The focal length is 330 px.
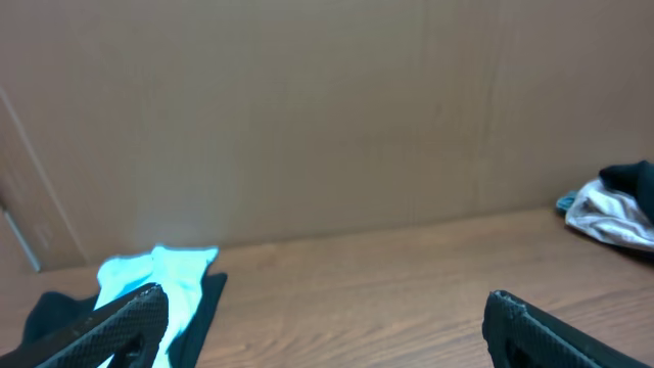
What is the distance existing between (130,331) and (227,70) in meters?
0.51

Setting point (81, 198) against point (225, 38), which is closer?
point (225, 38)

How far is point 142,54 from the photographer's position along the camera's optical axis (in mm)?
502

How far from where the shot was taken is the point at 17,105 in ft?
1.71

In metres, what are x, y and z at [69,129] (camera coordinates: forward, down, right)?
(0.544, -0.093, -0.427)

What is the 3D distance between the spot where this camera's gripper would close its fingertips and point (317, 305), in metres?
0.43

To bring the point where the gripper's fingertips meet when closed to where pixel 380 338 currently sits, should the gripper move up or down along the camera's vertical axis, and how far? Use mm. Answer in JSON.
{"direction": "down", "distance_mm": 166}

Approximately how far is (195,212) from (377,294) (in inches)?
14.62

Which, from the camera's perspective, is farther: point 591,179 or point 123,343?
point 591,179

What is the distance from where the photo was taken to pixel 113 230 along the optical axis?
2.090 feet

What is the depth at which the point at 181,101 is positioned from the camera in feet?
1.77

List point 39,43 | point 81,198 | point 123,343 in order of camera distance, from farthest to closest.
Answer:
point 81,198, point 39,43, point 123,343

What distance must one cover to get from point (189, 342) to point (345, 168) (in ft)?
1.22

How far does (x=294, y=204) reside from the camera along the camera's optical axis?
64.7 cm

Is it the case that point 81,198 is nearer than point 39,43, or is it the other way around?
point 39,43

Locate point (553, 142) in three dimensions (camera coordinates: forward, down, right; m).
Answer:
(0.648, -0.084, 0.443)

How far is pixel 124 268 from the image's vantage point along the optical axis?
1.862ft

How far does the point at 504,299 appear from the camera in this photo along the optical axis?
8.7 cm

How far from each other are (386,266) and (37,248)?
0.68 m

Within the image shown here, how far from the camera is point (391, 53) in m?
0.54

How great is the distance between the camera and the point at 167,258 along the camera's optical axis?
0.62m

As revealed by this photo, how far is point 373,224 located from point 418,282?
0.594ft

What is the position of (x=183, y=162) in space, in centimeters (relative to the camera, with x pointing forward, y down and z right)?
(58.8, -4.1, -25.7)

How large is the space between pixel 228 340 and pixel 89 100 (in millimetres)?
432

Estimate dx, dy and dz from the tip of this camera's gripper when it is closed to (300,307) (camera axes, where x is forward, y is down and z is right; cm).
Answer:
(40.2, 14.9, -4.0)

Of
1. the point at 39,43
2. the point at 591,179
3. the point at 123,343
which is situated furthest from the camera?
the point at 591,179

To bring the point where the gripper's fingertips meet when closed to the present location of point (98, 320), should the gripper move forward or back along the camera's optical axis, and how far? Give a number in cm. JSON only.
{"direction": "back", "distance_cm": 2.6}
